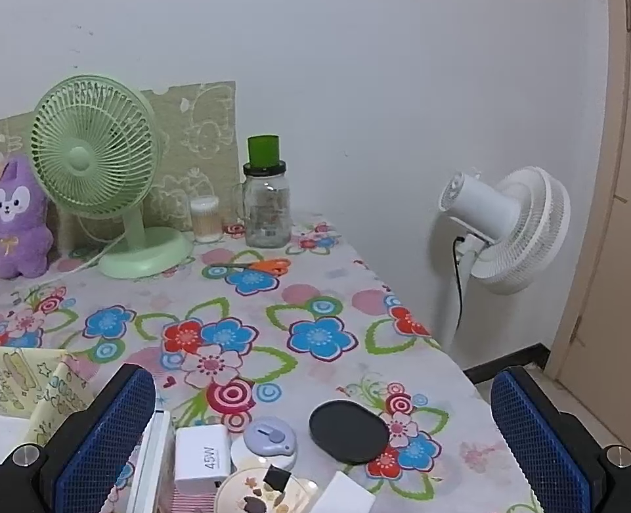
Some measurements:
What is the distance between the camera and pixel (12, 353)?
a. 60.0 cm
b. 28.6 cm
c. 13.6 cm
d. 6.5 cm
b
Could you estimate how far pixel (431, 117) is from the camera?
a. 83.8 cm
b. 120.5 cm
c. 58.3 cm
a
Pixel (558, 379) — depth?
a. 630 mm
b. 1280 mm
b
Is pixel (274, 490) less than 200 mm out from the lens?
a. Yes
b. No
b
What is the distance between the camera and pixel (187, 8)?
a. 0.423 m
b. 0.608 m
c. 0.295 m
b
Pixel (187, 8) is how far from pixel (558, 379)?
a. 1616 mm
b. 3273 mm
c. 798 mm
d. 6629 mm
a
